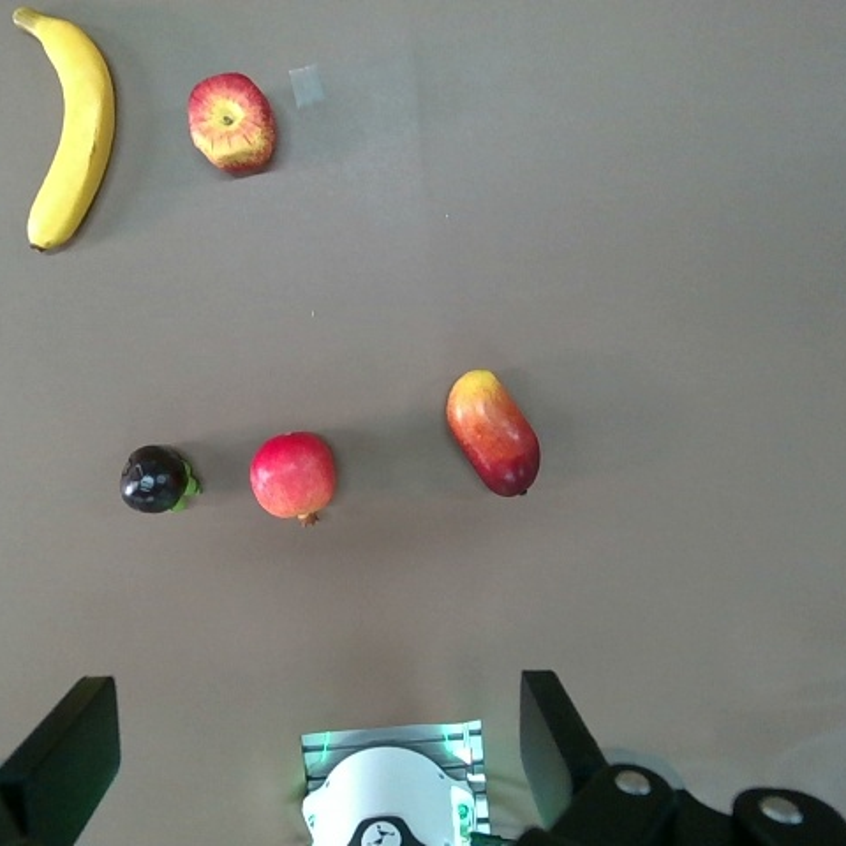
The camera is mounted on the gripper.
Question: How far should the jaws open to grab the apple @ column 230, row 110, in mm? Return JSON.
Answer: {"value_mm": 63}

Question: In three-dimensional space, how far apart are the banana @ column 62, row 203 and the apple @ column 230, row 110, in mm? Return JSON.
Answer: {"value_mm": 167}

